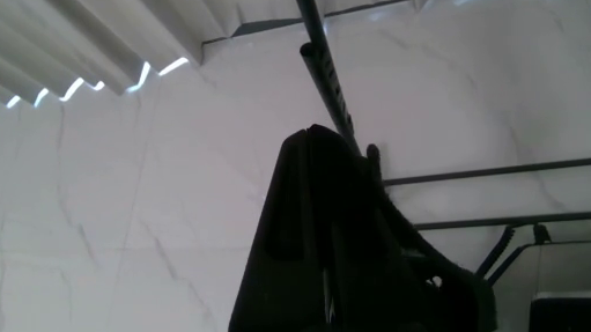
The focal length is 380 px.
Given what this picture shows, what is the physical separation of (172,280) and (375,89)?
3.158 feet

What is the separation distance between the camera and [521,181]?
1.07 metres

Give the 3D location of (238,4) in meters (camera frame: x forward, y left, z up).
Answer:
(1.479, 0.227, 0.654)

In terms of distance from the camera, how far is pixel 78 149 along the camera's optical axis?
166.1cm

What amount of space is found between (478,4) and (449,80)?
0.33 m

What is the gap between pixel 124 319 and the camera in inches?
50.21

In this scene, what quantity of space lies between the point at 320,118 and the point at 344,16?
476mm

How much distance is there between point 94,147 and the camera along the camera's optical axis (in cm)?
163.3

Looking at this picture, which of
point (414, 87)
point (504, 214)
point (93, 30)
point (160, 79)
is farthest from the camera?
point (160, 79)

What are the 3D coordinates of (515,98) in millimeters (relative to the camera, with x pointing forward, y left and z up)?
(1165, -673, 207)

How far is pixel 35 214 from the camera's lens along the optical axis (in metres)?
1.59

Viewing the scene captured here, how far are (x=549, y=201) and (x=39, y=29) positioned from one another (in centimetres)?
185.6

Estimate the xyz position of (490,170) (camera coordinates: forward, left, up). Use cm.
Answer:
(110.3, -56.3, -1.2)

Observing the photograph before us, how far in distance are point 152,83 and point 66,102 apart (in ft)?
1.68

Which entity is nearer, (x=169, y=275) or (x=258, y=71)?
(x=169, y=275)

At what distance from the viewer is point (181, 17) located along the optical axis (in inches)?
59.00

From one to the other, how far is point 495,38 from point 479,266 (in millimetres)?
759

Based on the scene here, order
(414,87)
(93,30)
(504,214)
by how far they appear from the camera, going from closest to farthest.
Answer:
(504,214) < (414,87) < (93,30)

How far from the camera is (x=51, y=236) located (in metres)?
1.52

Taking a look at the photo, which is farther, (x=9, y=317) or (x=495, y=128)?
(x=9, y=317)

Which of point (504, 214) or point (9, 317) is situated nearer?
point (504, 214)

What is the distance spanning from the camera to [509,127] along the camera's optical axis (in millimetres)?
1136

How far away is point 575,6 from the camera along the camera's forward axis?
1216 mm
